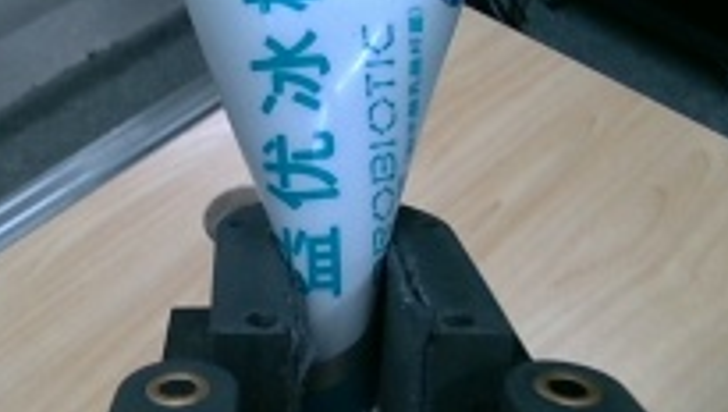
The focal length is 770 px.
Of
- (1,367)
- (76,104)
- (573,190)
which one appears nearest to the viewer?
(1,367)

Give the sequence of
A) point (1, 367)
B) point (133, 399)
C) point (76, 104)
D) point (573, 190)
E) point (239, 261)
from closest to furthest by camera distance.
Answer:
point (133, 399)
point (239, 261)
point (1, 367)
point (573, 190)
point (76, 104)

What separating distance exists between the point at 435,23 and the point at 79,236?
40.8 cm

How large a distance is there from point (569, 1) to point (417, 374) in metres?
1.634

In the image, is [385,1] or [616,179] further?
[616,179]

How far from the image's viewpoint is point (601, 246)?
446 mm

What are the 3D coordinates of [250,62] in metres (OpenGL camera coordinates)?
(-0.012, 0.014, -0.077)

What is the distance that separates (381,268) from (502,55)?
48.1cm

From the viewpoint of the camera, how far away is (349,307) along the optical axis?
0.092 meters

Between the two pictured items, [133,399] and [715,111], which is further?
[715,111]

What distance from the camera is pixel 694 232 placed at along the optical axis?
0.454 m

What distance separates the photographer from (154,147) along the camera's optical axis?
4.301 ft

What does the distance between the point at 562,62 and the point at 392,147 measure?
1.609 feet

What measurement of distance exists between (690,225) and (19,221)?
1.072 meters

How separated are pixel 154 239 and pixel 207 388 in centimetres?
38.9

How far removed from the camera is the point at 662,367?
1.308 feet

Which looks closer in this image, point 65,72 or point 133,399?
point 133,399

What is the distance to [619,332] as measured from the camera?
411 mm

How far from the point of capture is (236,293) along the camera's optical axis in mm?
83

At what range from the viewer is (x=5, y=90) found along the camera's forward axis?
4.671 ft

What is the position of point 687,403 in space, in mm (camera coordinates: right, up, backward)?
(150, -94, -387)

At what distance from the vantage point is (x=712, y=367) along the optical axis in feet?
1.312

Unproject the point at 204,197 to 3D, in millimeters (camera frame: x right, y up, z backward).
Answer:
(-99, 5, -465)
